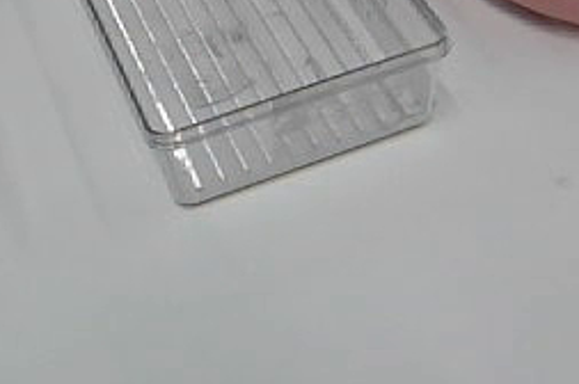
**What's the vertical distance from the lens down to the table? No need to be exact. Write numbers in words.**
three hundred fifty-eight millimetres

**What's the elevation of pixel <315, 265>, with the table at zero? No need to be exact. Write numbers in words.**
zero millimetres

